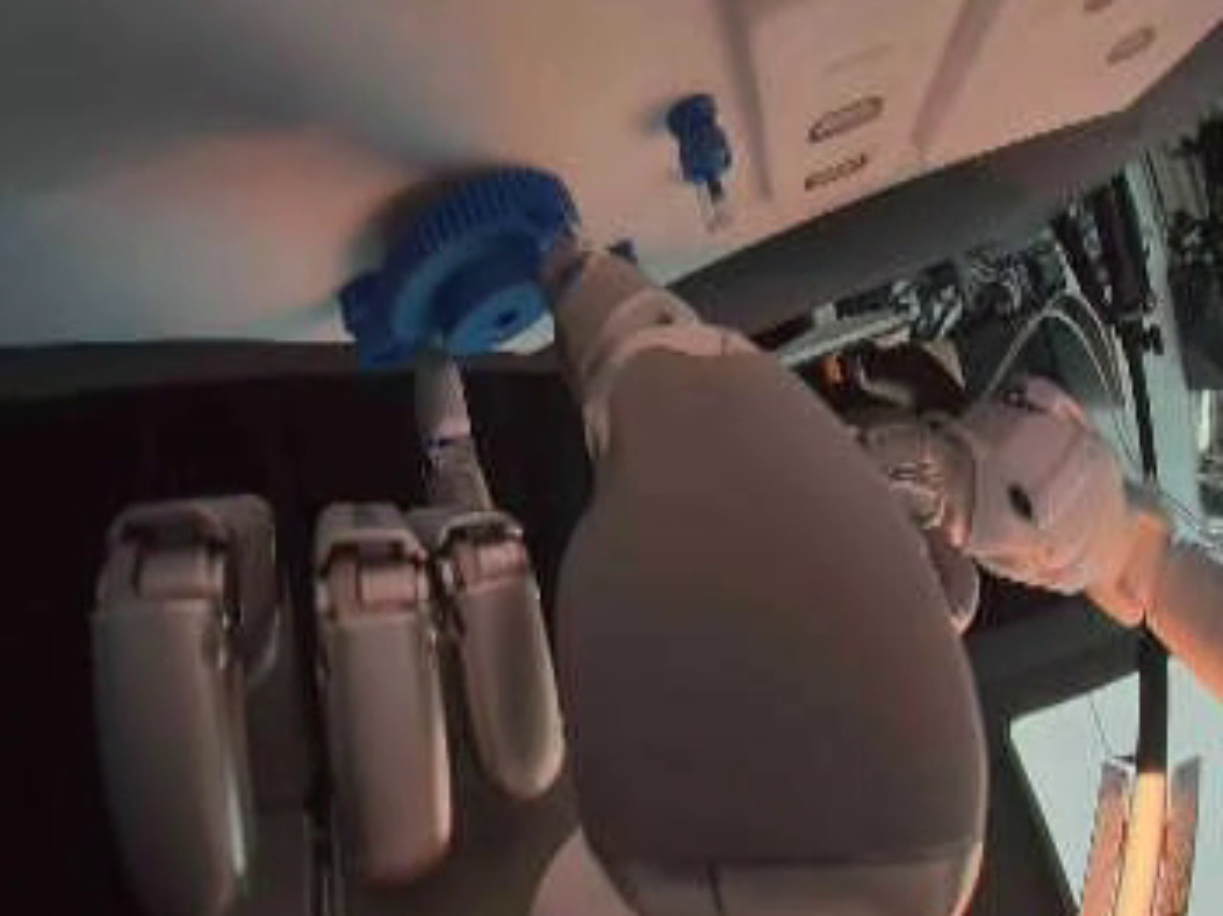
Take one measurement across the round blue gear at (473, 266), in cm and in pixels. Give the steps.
True span ≈ 7.1 cm
Edges: (364, 358), (567, 189)
Span in the image = sqrt((567 - 364)^2 + (358 - 189)^2) = 264 px
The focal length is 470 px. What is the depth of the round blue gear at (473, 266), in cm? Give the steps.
Depth = focal length * true span / span in the image = 470 * 7.1 / 264 = 12.6 cm
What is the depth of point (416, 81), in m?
0.074
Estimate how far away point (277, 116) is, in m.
0.067
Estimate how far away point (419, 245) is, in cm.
10.9
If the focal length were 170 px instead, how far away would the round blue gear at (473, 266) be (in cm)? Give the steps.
Depth = focal length * true span / span in the image = 170 * 7.1 / 264 = 4.6 cm
